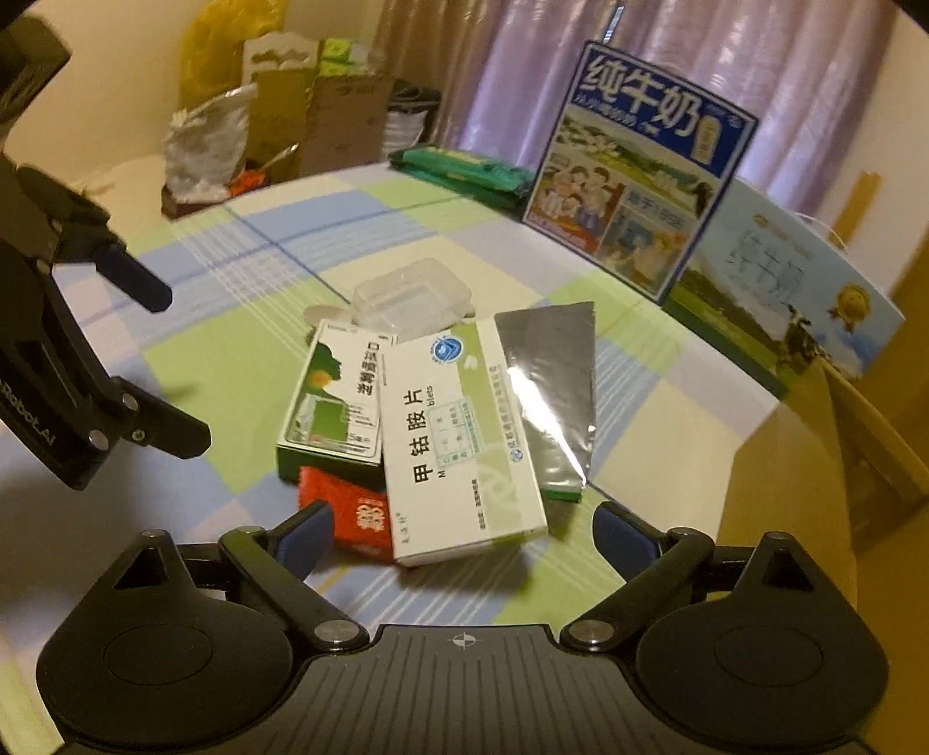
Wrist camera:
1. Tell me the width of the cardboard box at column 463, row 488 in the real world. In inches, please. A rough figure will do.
In reality, the cardboard box at column 463, row 488 is 3in wide.
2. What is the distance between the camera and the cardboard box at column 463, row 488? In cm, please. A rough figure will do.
The estimated depth of the cardboard box at column 463, row 488 from the camera is 20cm.
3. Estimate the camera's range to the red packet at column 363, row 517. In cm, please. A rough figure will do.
Seen from the camera, the red packet at column 363, row 517 lies at a depth of 20cm.
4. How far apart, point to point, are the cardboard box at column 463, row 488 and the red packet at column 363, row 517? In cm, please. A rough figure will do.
Taking depth into account, the cardboard box at column 463, row 488 and the red packet at column 363, row 517 are 5cm apart.
